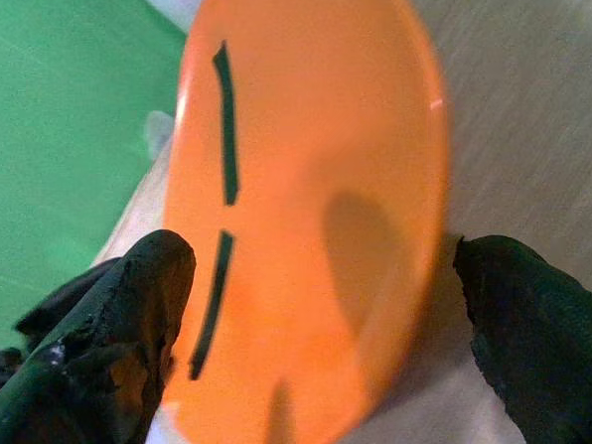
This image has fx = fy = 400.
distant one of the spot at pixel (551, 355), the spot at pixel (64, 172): The spot at pixel (64, 172)
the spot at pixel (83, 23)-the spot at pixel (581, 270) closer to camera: The spot at pixel (581, 270)
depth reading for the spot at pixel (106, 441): 6.3 cm
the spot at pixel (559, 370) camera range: 6.6 cm
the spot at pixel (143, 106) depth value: 37.0 cm
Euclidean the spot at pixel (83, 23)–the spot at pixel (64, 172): 13.0 cm
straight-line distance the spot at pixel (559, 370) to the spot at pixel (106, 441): 7.4 cm
